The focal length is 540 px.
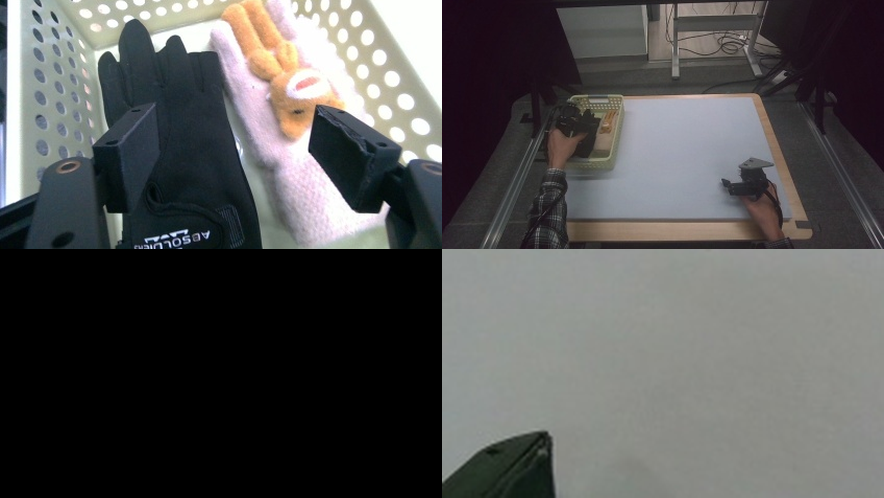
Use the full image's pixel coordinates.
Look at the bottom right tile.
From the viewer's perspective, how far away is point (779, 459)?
0.355 ft

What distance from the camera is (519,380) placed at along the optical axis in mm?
125

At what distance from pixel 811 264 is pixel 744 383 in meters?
0.041

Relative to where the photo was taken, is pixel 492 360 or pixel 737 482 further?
pixel 492 360

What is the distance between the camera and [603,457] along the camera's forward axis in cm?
11.2

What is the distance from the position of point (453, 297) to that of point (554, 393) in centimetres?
4.1

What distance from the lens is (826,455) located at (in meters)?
0.108

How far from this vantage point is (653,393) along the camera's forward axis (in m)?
0.120

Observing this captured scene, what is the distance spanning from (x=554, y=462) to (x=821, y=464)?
5.4 cm

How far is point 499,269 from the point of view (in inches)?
5.75

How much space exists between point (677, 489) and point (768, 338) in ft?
0.142

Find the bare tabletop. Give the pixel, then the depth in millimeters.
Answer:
[732, 294], 135 millimeters

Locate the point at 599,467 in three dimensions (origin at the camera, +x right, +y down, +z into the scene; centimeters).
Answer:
(-1.3, 1.9, 11.1)

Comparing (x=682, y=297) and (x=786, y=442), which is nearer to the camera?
(x=786, y=442)

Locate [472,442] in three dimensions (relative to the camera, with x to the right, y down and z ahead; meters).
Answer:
(-0.040, 0.015, 0.117)

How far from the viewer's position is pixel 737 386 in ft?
0.391

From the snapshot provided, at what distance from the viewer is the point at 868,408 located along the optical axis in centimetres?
11.4
